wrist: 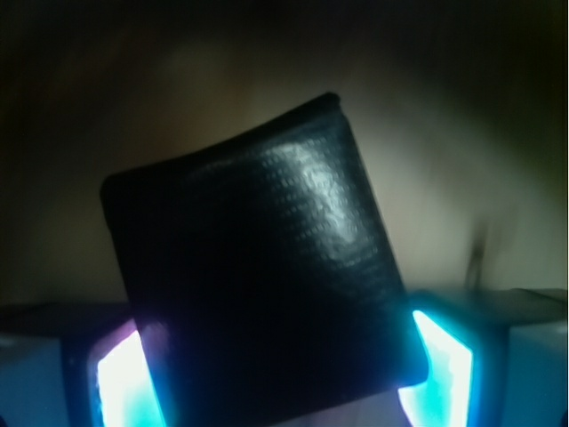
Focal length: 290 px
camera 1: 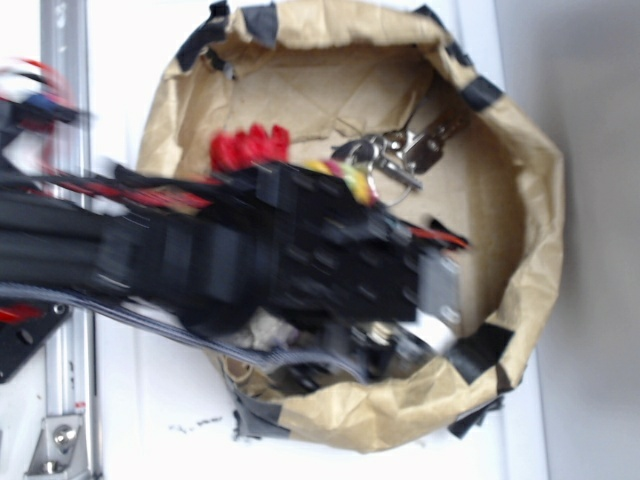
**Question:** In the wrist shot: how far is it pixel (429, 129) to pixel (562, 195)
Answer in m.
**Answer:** 0.038 meters

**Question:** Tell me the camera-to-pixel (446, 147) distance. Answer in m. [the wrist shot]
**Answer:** 0.068 meters

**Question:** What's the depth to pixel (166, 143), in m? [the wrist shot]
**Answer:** 0.070 meters

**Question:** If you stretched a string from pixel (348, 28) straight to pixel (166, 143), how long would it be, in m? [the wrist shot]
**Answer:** 0.051 meters

